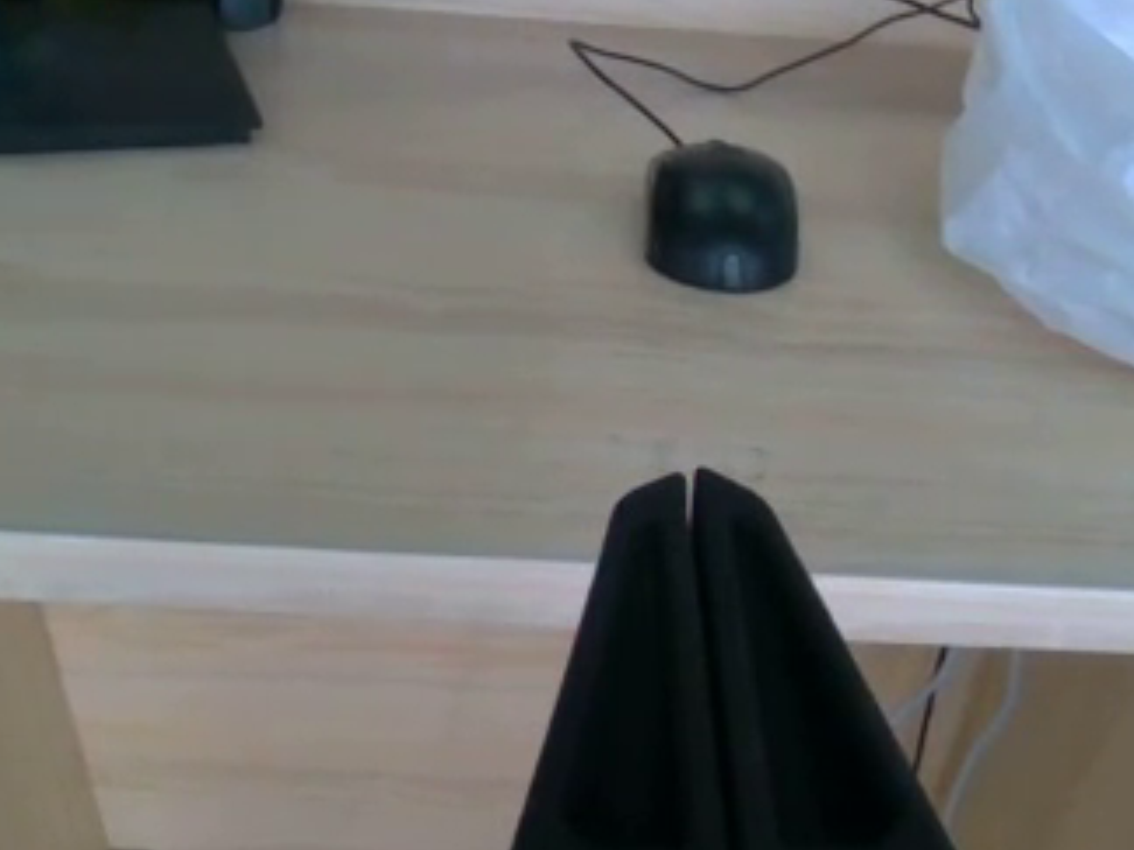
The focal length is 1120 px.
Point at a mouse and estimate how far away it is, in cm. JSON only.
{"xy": [722, 187], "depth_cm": 37.2}
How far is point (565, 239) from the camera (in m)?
0.388
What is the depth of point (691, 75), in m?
0.563
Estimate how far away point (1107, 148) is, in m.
0.327
